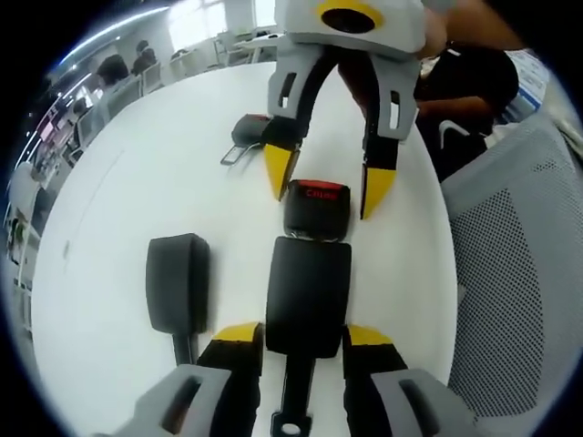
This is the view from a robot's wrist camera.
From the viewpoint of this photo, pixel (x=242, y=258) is 14.7 cm away.
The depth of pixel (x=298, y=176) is 18.4 cm.
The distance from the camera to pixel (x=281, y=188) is 15.2 cm.
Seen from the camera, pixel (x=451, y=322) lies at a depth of 11.6 cm.
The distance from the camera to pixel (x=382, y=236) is 15.4 cm.
